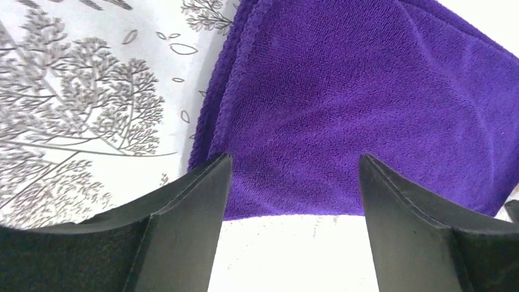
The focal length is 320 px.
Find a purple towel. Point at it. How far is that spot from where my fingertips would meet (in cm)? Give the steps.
Where the fingertips would meet: pixel (294, 161), depth ≈ 14.9 cm
Purple towel: pixel (357, 72), depth ≈ 18.6 cm
Forward = object depth − fingertip depth = 18.6 − 14.9 = 3.7 cm
Right of the fingertips ≈ 3.6 cm
Down from the fingertips ≈ -4.7 cm
Straight-line distance = √(forward² + right² + down²) = √(3.7² + 3.6² + (-4.7)²) = 7.0 cm
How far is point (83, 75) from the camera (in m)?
0.123
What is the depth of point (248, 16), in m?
0.141
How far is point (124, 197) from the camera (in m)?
0.150
